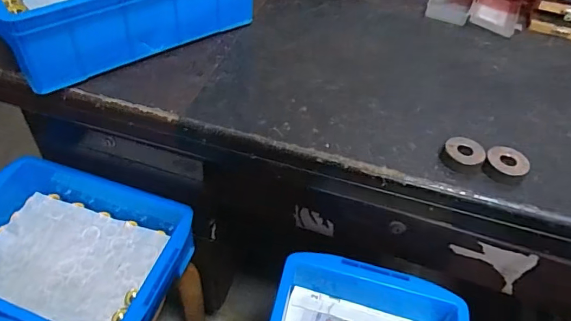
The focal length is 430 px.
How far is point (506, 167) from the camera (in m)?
0.446
